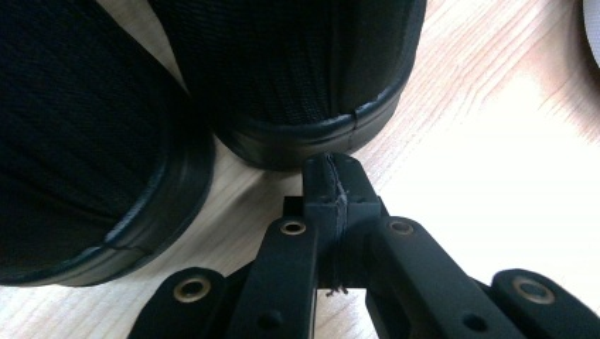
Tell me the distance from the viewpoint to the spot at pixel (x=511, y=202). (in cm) 13.0 centimetres, roughly.
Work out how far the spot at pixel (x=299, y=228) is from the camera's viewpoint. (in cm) Looks like 7.5 centimetres.
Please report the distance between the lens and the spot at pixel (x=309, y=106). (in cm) About 9.5 centimetres.
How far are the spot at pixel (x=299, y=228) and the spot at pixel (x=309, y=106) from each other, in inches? Best guess: 1.6 inches.
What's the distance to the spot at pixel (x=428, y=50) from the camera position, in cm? Approximately 14.2 centimetres.
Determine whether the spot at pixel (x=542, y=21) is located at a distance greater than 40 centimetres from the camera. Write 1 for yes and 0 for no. 0
